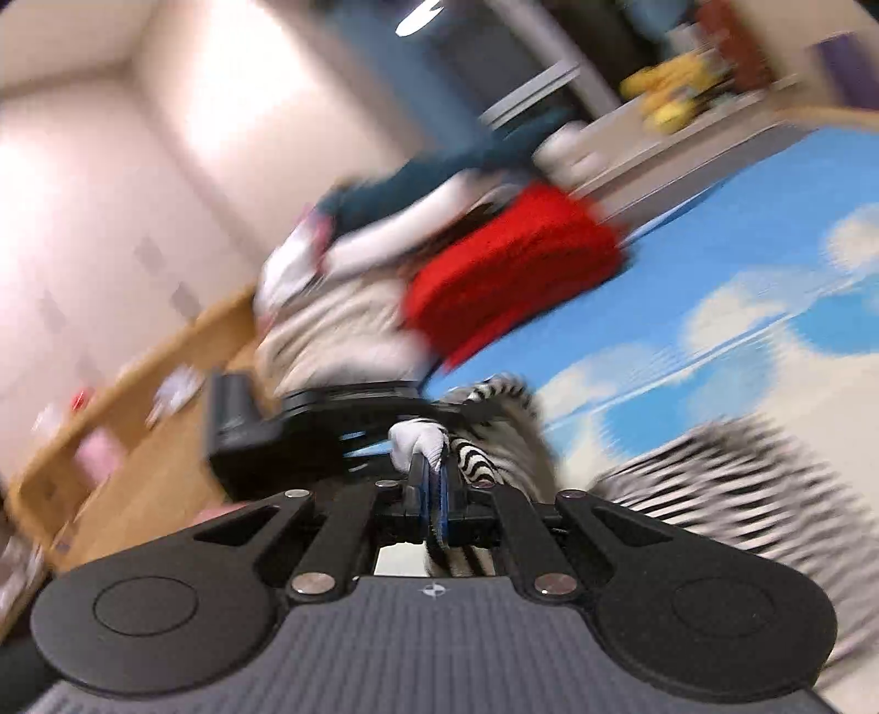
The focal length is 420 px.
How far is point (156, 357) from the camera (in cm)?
114.7
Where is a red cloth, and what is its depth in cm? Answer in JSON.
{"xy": [544, 251], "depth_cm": 87.2}
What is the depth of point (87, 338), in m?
1.141
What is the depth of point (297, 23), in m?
1.344
